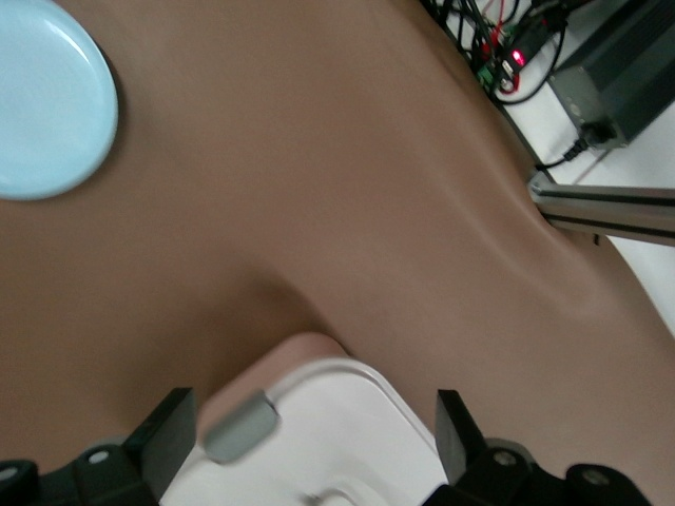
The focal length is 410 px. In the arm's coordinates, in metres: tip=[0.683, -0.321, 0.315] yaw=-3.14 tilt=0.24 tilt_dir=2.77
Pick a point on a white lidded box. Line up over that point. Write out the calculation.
White lidded box: at (348, 423)
Where the gripper would land: (269, 265)
Error right in the image ≈ 0.054 m
Error up in the image ≈ -0.115 m
Image right, in the arm's axes = (cos(yaw), sin(yaw)) = (cos(-3.14), sin(-3.14)) = (-1.000, -0.002)
Image up, in the arm's axes = (-sin(yaw), cos(yaw)) = (0.002, -1.000)
Move = error right * image right + error up * image up = 0.054 * (-1.000, -0.002) + (-0.115) * (0.002, -1.000) = (-0.054, 0.115) m
Target = tip + move = (0.683, -0.321) + (-0.054, 0.115) = (0.629, -0.206) m
Distance to move = sqrt((-0.054)^2 + 0.115^2) = 0.127 m
Lined up to begin with (within 0.02 m)? 0.127 >= 0.02, so no
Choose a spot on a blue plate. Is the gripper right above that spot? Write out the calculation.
Blue plate: at (47, 100)
Where the gripper would land: (269, 265)
Error right in the image ≈ -0.200 m
Error up in the image ≈ 0.174 m
Image right, in the arm's axes = (cos(yaw), sin(yaw)) = (cos(-3.14), sin(-3.14)) = (-1.000, -0.002)
Image up, in the arm's axes = (-sin(yaw), cos(yaw)) = (0.002, -1.000)
Move = error right * image right + error up * image up = -0.200 * (-1.000, -0.002) + 0.174 * (0.002, -1.000) = (0.200, -0.174) m
Target = tip + move = (0.683, -0.321) + (0.200, -0.174) = (0.883, -0.495) m
Distance to move = sqrt(0.200^2 + (-0.174)^2) = 0.265 m
Lined up (within 0.02 m)? 0.265 >= 0.02, so no
